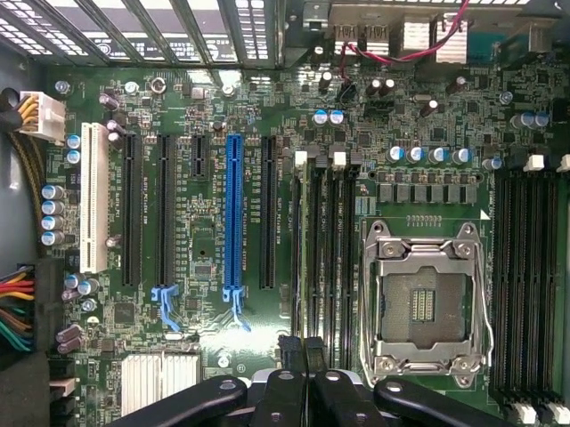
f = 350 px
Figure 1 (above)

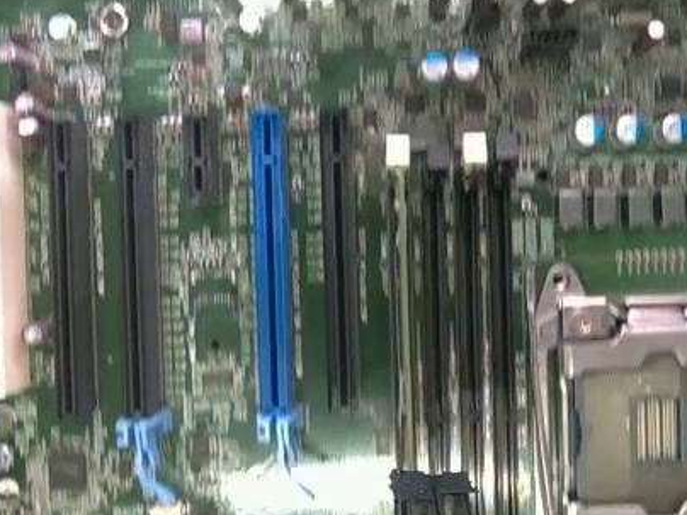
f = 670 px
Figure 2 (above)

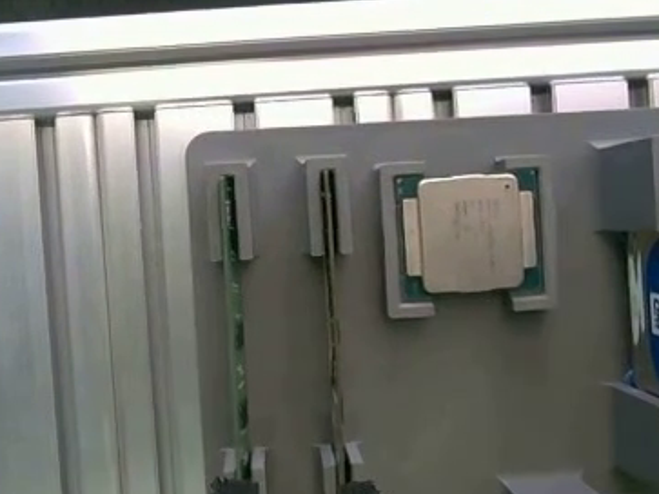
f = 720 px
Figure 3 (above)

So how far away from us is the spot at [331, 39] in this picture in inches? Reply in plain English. The camera is 11 inches from the spot at [331, 39].
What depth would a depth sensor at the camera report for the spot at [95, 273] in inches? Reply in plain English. 11 inches, roughly.
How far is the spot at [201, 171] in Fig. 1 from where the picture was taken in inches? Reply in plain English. It's 8 inches away.
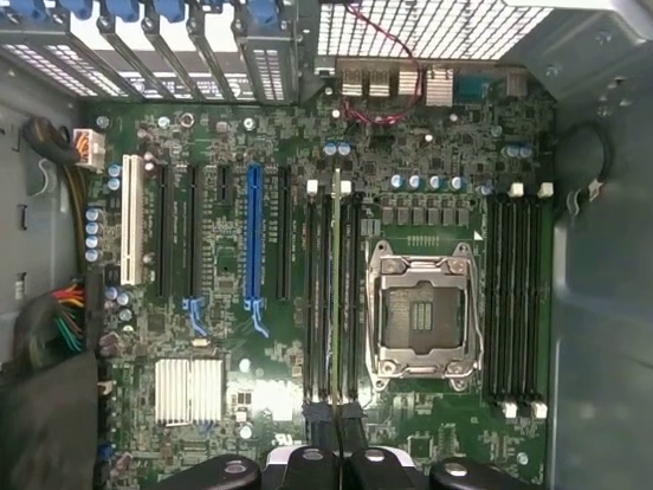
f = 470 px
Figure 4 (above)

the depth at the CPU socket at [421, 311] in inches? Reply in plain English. That's 13 inches.
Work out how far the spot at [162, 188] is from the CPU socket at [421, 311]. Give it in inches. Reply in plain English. They're about 8 inches apart.
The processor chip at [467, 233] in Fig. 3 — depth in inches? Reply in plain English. Close to 11 inches.
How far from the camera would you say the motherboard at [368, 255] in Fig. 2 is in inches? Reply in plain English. The motherboard at [368, 255] in Fig. 2 sits about 8 inches away.
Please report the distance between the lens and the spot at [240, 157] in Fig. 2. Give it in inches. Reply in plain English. Somewhere near 8 inches.
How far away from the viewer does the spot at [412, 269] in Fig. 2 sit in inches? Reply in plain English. About 8 inches.
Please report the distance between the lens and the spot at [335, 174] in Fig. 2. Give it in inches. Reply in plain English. Roughly 8 inches.
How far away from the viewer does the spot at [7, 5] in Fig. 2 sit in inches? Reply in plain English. Looks like 8 inches.
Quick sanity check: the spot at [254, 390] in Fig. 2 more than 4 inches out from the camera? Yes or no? Yes.
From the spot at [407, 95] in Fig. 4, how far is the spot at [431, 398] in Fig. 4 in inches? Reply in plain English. Around 8 inches.
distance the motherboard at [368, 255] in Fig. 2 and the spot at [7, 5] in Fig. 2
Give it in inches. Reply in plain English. About 5 inches, straight-line.
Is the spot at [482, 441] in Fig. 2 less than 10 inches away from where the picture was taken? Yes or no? Yes.
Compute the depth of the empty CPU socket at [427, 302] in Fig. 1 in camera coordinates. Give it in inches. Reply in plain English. Its depth is about 8 inches.
